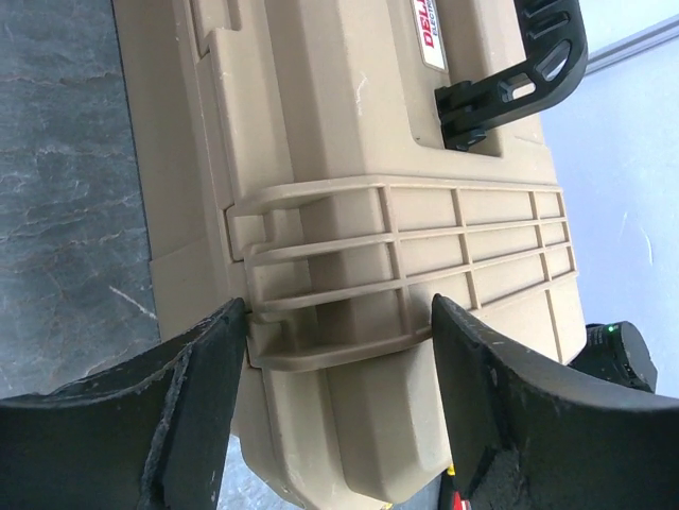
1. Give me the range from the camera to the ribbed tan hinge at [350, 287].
13.8 cm.
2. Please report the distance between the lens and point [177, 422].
8.7 cm.
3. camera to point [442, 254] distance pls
16.2 cm.
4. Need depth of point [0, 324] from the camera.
23.5 cm.
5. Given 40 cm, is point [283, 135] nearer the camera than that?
Yes.
